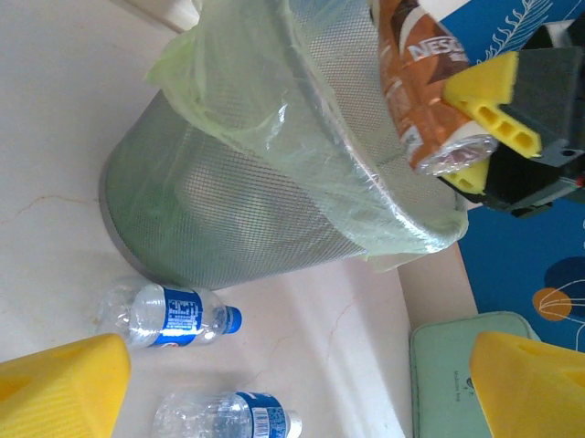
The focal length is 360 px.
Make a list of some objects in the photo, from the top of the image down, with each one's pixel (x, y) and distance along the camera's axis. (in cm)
- mesh trash can: [269, 144]; 19.4 cm
- clear plastic bottle: [145, 313]; 30.1 cm
- light green case: [446, 404]; 63.1 cm
- clear plastic bottle: [183, 413]; 35.3 cm

